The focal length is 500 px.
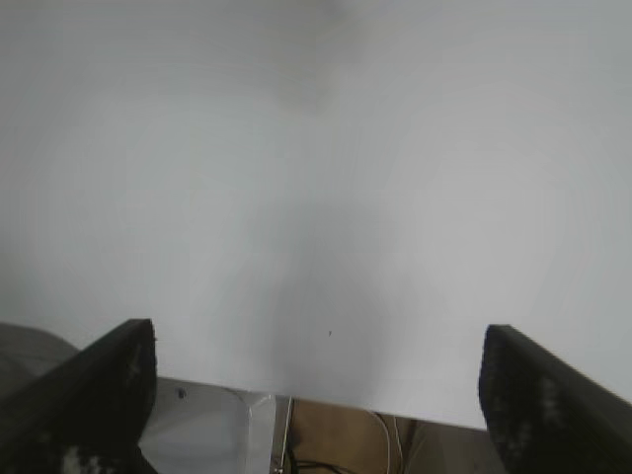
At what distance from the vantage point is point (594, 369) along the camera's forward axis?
0.997 feet

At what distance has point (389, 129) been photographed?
272mm

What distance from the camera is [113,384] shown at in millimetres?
97

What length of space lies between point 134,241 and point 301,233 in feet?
0.34

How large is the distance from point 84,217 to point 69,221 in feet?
0.03

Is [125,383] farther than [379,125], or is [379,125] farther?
[379,125]

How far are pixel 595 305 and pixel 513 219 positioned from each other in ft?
0.23

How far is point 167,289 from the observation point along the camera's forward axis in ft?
1.03

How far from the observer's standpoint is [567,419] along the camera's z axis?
0.09m

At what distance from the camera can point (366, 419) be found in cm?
105.5

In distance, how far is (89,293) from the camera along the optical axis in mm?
322

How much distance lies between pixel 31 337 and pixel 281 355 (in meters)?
0.17

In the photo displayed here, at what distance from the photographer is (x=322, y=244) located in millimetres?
296

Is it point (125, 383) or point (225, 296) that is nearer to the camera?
point (125, 383)

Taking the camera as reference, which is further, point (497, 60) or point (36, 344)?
point (36, 344)

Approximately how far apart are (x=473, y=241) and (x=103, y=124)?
0.718ft

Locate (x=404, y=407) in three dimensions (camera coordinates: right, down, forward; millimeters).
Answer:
(54, 116, 325)

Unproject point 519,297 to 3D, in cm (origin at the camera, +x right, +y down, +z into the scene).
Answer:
(11.6, 4.1, 29.5)

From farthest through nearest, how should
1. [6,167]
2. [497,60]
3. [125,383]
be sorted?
1. [6,167]
2. [497,60]
3. [125,383]

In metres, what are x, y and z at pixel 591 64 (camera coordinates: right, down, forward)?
(0.135, -0.080, 0.254)

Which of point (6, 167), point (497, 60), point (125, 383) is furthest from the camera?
point (6, 167)

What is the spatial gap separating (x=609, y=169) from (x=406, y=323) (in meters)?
0.14

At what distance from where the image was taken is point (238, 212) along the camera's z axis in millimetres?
295
